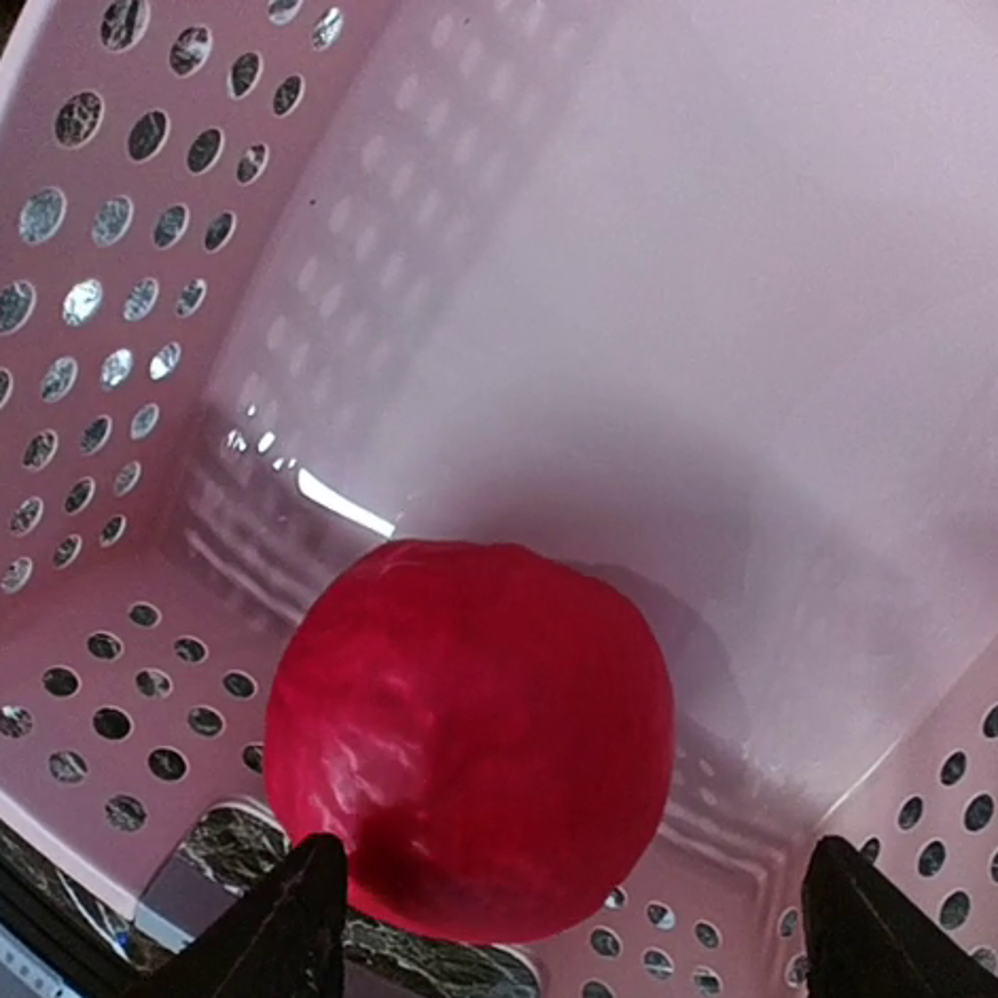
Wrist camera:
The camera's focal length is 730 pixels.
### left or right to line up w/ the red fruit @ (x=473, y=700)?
Left

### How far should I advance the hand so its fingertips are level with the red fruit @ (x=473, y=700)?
18mm

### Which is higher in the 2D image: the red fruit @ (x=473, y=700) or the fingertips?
The red fruit @ (x=473, y=700)

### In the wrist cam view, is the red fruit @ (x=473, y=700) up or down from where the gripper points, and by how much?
Up by 19mm

